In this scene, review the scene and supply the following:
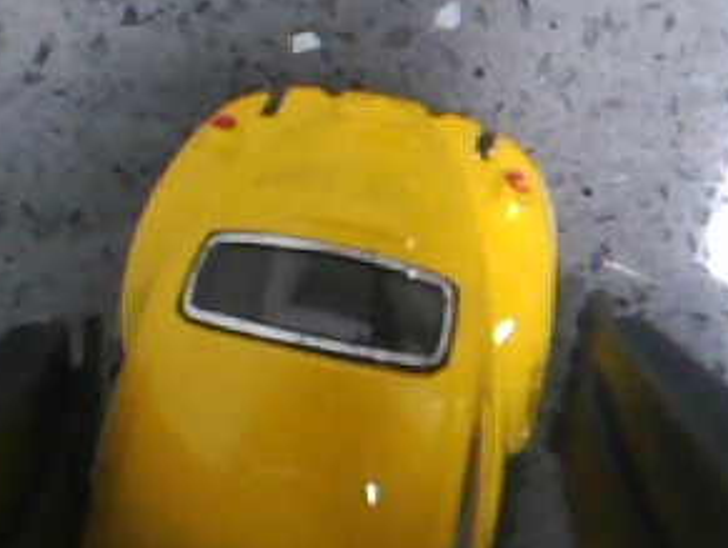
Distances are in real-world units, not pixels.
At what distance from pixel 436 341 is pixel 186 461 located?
23mm

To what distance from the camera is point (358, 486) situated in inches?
4.04

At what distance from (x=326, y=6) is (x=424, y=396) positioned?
62mm

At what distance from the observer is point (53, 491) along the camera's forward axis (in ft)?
0.346

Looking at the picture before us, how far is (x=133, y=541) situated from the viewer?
4.19 inches

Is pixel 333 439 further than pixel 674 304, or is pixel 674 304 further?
pixel 674 304

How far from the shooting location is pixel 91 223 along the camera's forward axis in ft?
0.505

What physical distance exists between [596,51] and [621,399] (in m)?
0.050

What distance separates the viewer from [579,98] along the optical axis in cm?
14.5

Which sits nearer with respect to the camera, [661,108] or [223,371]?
[223,371]

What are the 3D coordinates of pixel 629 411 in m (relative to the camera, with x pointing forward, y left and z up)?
(0.109, -0.023, -0.012)

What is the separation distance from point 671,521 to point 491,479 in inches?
0.66

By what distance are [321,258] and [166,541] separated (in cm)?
2.7

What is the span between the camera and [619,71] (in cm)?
14.4

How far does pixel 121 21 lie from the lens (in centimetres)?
15.1

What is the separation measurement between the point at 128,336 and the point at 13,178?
0.162 feet

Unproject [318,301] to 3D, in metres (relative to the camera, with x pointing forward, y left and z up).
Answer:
(0.106, 0.004, -0.002)

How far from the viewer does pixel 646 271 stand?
0.479 feet

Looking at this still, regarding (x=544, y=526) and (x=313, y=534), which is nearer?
(x=313, y=534)

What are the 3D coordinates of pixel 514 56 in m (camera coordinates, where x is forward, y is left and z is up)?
(0.145, -0.018, 0.026)

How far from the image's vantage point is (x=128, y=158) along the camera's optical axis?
0.501ft
